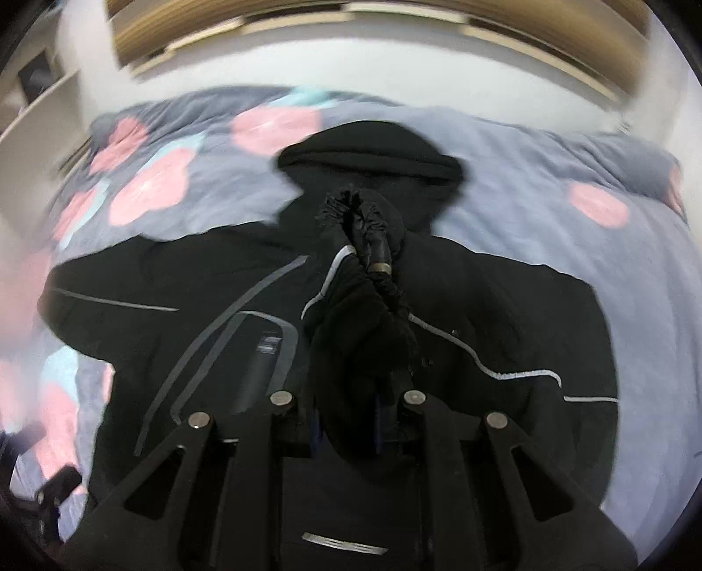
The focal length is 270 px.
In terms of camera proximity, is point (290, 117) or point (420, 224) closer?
point (420, 224)

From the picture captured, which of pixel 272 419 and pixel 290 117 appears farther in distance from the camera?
pixel 290 117

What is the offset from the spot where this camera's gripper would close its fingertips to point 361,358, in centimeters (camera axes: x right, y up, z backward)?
(0.5, 0.8, 2.9)

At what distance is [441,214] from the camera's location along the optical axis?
0.410 meters

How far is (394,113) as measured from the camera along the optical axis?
513 mm

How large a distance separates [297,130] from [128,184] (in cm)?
44.5

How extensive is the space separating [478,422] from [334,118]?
0.615 metres

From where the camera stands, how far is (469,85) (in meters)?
0.499

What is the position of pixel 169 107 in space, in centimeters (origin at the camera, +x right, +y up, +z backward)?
(-54.5, 53.8, -56.1)

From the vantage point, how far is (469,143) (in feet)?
1.580

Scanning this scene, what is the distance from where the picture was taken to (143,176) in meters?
0.481

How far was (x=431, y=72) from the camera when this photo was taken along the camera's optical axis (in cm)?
49.8

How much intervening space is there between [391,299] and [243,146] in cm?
56.6

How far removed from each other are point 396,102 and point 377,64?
119 millimetres

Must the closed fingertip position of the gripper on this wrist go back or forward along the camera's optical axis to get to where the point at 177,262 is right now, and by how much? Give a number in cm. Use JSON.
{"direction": "forward", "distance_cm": 22.5}

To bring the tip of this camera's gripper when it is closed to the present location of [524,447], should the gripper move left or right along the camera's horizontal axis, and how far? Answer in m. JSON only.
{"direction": "right", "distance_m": 0.047}

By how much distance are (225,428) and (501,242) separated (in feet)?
1.437

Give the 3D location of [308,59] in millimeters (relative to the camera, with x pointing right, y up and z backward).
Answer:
(-99, 575, -513)

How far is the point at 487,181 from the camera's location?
442 mm

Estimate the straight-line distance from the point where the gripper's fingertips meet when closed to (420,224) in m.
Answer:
0.308

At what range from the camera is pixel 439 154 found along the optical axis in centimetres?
38.4

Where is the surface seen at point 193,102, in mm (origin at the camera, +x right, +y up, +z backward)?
(-445, 525, -560)

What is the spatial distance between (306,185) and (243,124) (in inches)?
12.69

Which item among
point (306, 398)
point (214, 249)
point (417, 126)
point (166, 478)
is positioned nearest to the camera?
point (166, 478)

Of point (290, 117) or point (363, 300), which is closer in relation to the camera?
point (363, 300)

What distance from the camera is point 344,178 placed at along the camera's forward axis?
1.363ft

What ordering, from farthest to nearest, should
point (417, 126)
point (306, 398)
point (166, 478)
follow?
point (417, 126)
point (306, 398)
point (166, 478)
